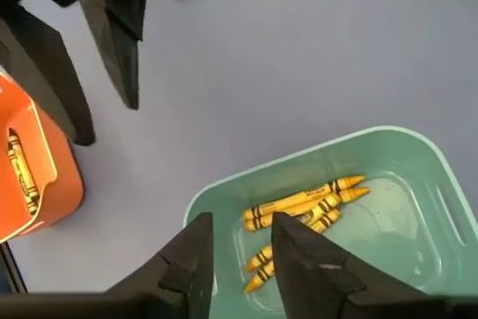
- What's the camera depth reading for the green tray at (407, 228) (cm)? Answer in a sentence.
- It's about 21.1 cm away.
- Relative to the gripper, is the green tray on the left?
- no
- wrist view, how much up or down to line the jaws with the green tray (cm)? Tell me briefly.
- Should be 5.2 cm down.
